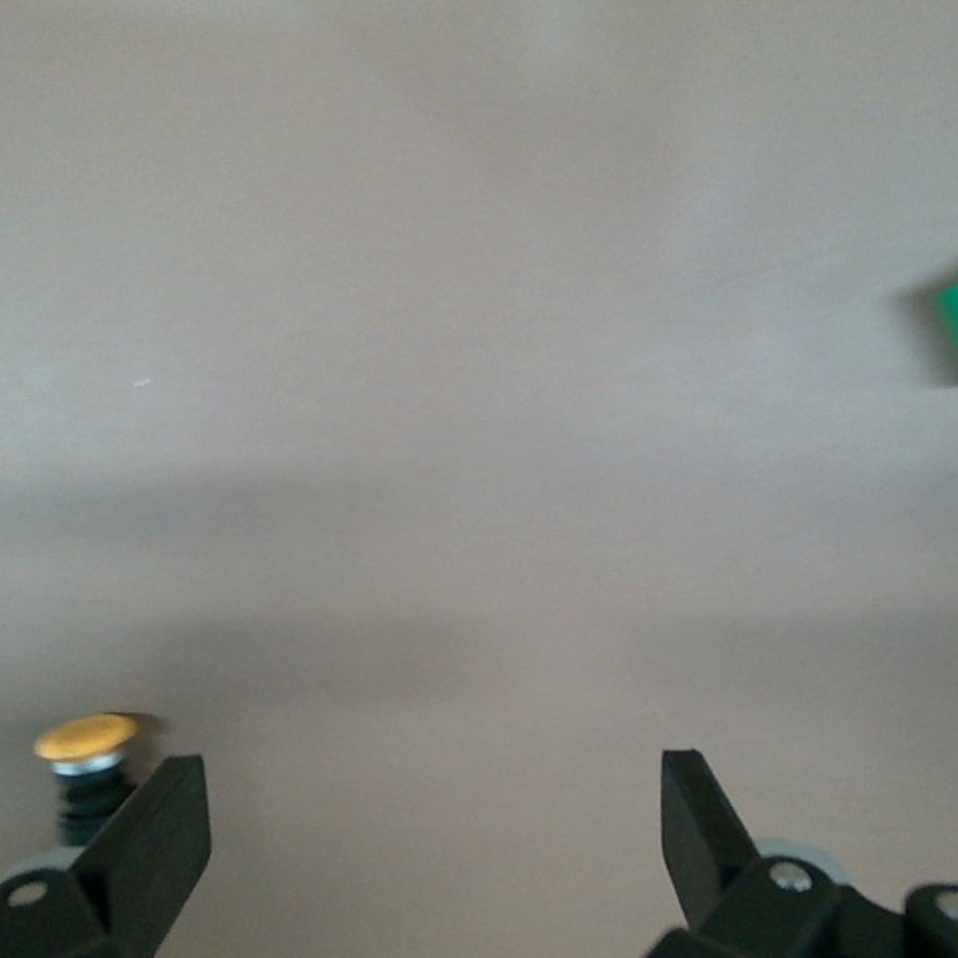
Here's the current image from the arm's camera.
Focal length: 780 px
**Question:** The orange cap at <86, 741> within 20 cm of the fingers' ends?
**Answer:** No.

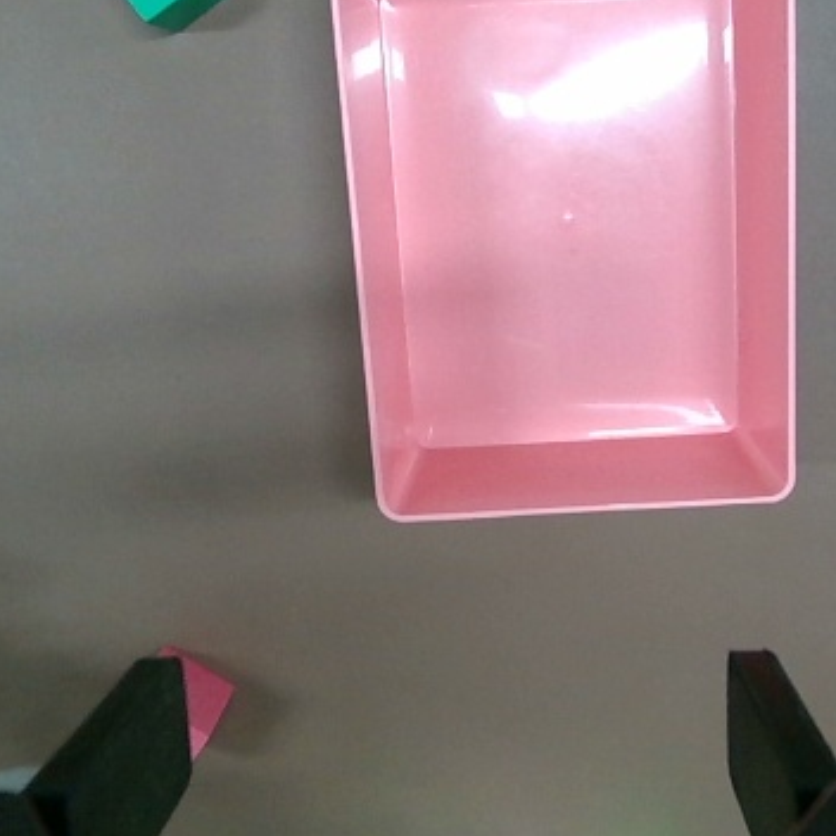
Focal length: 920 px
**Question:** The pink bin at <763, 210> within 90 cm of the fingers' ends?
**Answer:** Yes.

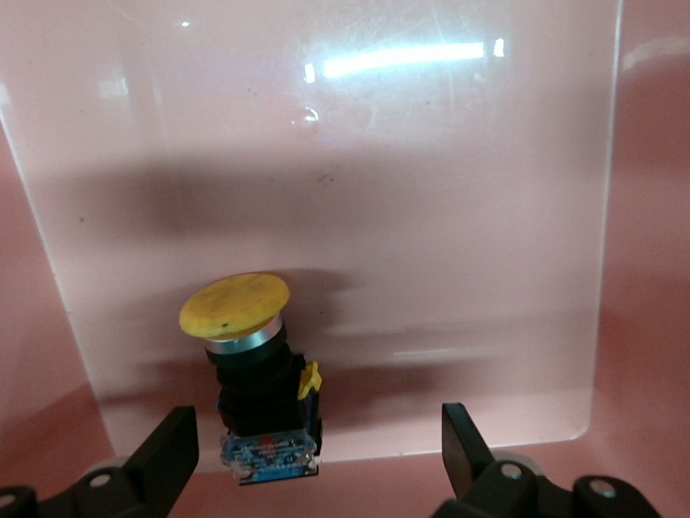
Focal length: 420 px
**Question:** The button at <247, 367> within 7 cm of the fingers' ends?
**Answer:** Yes.

